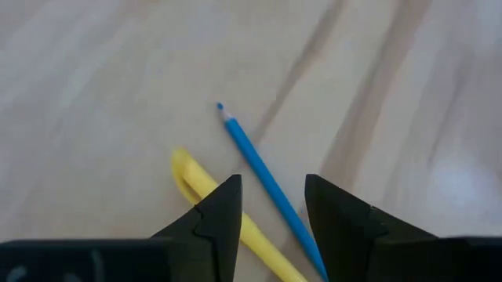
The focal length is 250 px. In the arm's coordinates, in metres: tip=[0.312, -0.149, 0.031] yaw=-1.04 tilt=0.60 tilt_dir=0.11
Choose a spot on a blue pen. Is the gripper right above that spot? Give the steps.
Blue pen: pixel (267, 184)
Going straight down, the gripper lands at: (252, 189)
Error right in the image ≈ 0.007 m
Error up in the image ≈ 0.003 m
Image right, in the arm's axes = (cos(yaw), sin(yaw)) = (cos(-1.04), sin(-1.04)) = (0.506, -0.862)
Image up, in the arm's axes = (-sin(yaw), cos(yaw)) = (0.862, 0.506)
Move = error right × image right + error up × image up = 0.007 × (0.506, -0.862) + 0.003 × (0.862, 0.506) = (0.006, -0.005) m
New position = tip + move = (0.312, -0.149) + (0.006, -0.005) = (0.318, -0.154) m
Length of the move = √(0.006² + (-0.005)²) = 0.008 m
Lined up (within 0.02 m)? 0.008 < 0.02, so yes
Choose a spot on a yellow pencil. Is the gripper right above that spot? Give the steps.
Yellow pencil: pixel (263, 247)
Going straight down, the gripper lands at: (252, 189)
Error right in the image ≈ 0.004 m
Error up in the image ≈ -0.031 m
Image right, in the arm's axes = (cos(yaw), sin(yaw)) = (cos(-1.04), sin(-1.04)) = (0.506, -0.862)
Image up, in the arm's axes = (-sin(yaw), cos(yaw)) = (0.862, 0.506)
Move = error right × image right + error up × image up = 0.004 × (0.506, -0.862) + (-0.031) × (0.862, 0.506) = (-0.025, -0.019) m
New position = tip + move = (0.312, -0.149) + (-0.025, -0.019) = (0.287, -0.168) m
Length of the move = √((-0.025)² + (-0.019)²) = 0.031 m
Lined up (within 0.02 m)? 0.031 ≥ 0.02, so no
